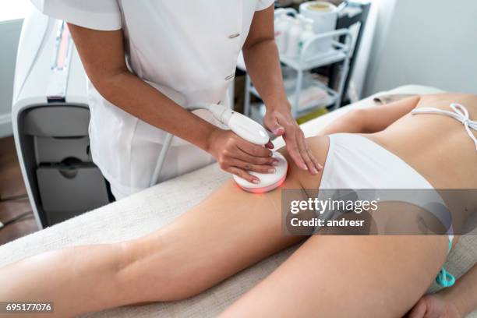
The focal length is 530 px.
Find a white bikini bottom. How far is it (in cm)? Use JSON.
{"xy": [379, 181], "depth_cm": 110.9}
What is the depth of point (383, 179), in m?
1.111
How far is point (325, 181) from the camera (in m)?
1.147
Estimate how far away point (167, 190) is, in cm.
130.8
